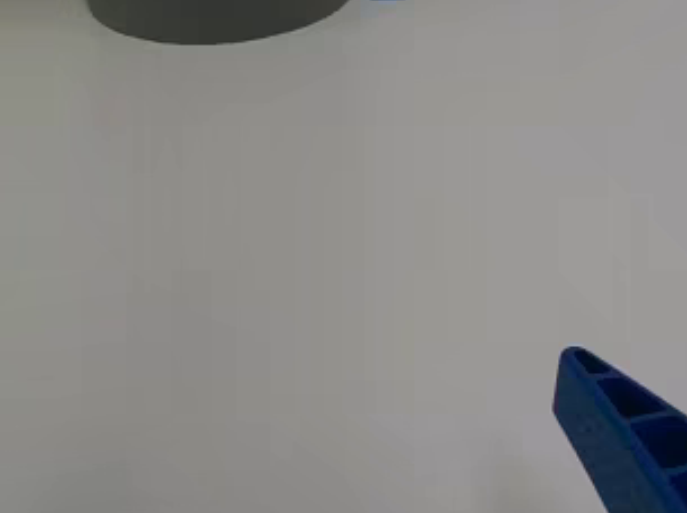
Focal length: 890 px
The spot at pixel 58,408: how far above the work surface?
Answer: 0.000 m
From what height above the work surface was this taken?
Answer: 0.198 m
